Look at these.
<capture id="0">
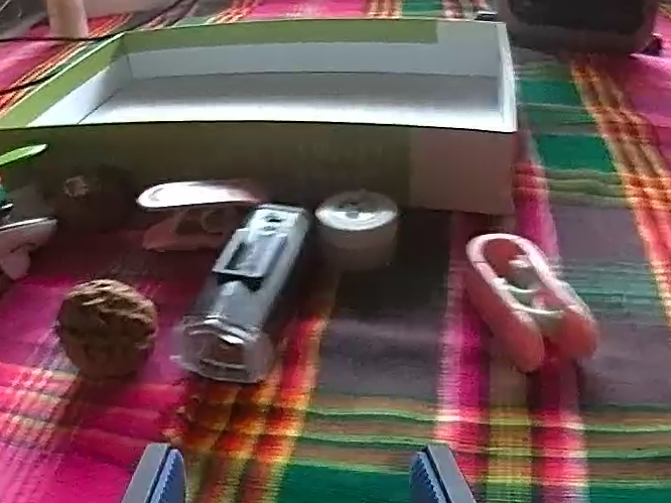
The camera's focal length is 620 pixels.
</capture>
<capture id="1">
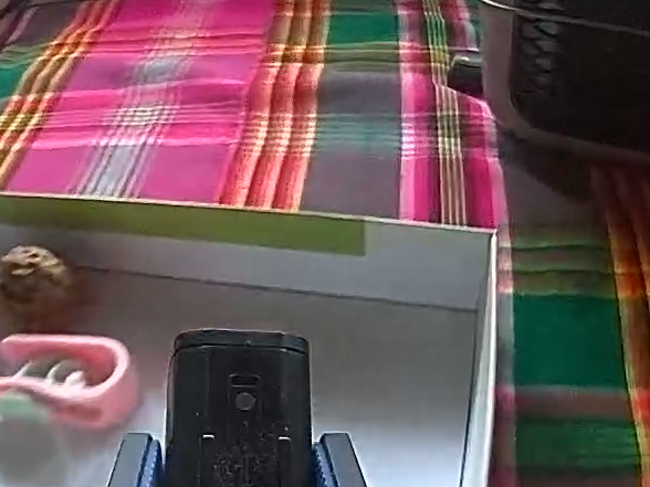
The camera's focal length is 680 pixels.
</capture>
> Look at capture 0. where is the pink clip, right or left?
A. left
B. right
B
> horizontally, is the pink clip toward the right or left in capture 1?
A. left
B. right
A
